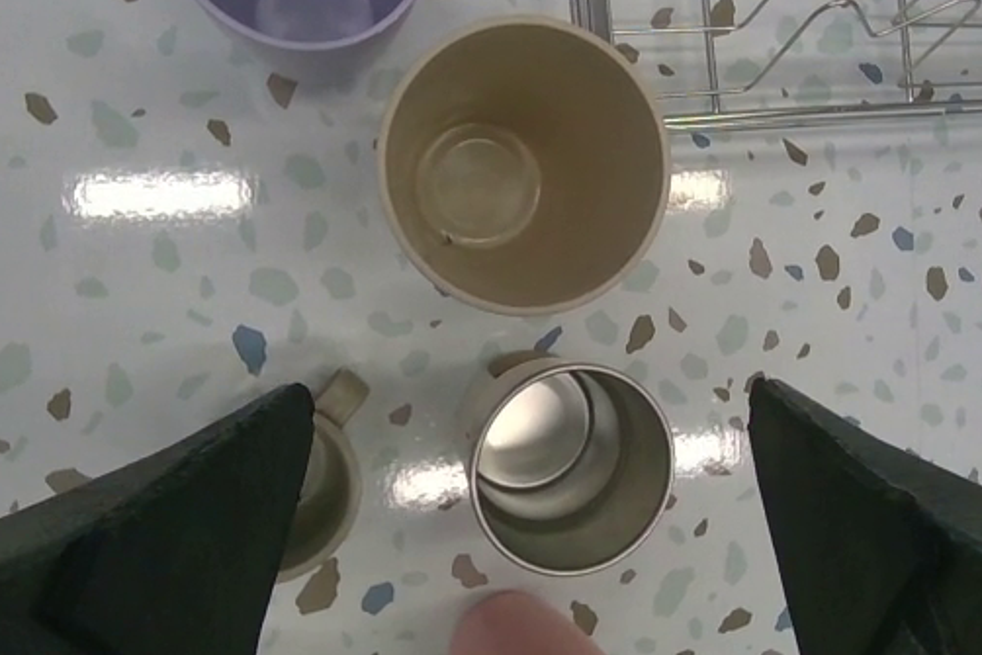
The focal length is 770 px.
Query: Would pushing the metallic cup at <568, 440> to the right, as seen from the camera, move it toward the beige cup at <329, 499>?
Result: No.
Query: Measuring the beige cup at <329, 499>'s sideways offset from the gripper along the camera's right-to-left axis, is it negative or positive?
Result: Positive.
